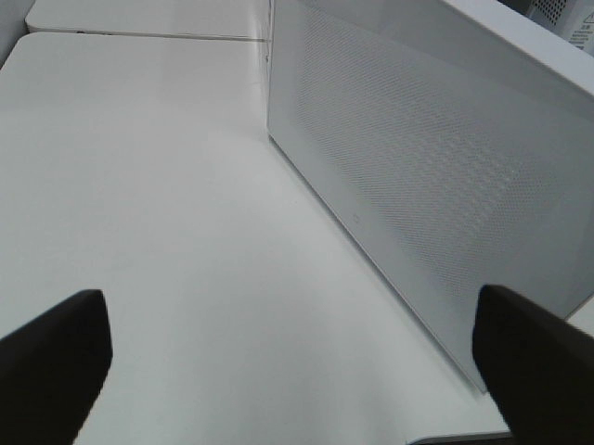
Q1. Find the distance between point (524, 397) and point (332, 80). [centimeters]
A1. Just about 32.3 cm.

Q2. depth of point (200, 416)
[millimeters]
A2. About 337 mm.

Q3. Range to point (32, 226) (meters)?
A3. Approximately 0.439 m.

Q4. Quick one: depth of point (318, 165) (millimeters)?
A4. Roughly 461 mm from the viewpoint.

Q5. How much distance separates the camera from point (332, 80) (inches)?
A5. Its depth is about 15.3 in.

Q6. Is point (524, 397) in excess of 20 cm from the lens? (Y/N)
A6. N

